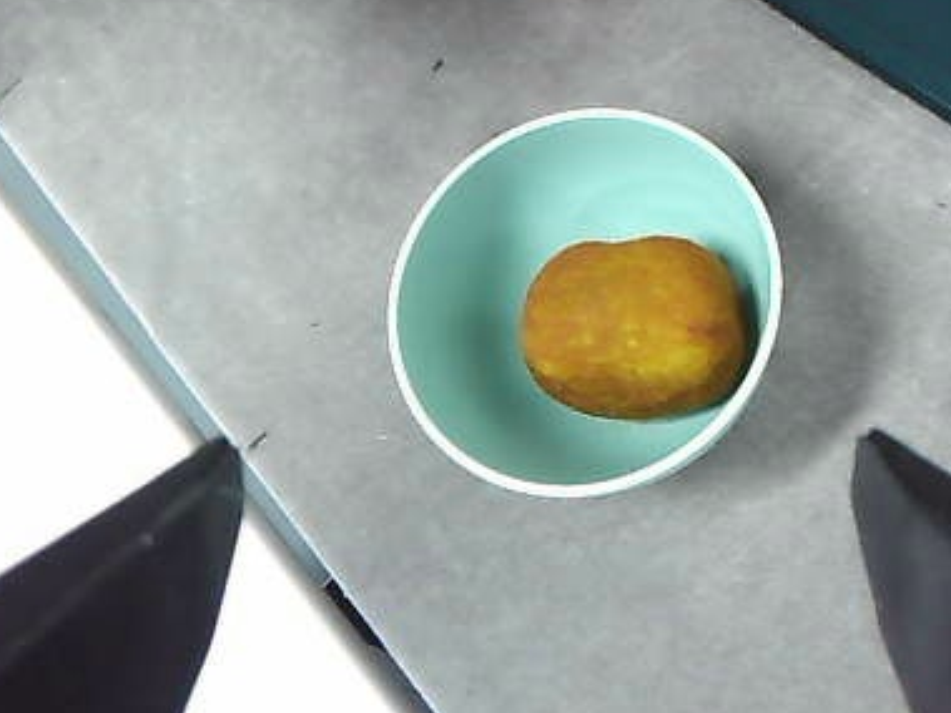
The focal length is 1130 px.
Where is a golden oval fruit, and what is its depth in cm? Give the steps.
Location: (633, 325)
Opposite edges: (636, 239), (636, 420)
Size in pixels = 420 - 239 = 181 px
Actual size ~ 5.5 cm
Depth = focal length * actual size / size in pixels = 1130 * 5.5 / 181 = 34.3 cm
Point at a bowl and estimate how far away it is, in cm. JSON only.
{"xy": [472, 282], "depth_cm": 37.5}
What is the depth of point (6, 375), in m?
0.446
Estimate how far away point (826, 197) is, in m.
0.381
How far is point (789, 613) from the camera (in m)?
0.332
